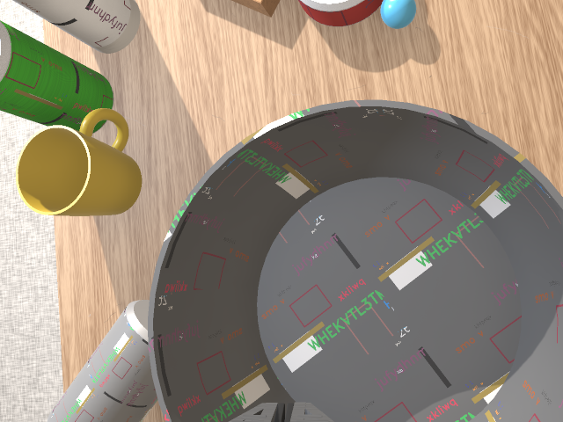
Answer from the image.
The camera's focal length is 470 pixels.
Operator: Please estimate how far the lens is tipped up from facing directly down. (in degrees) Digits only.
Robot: 20
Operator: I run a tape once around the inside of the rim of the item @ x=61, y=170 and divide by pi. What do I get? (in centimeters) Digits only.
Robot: 7.0
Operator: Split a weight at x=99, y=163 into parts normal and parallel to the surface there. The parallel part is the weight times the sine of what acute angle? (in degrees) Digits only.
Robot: 87
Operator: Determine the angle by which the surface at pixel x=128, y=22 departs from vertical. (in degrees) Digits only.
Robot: 1
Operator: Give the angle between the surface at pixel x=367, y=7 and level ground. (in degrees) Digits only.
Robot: 90
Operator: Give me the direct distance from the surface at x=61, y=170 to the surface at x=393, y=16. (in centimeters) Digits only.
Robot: 32.2
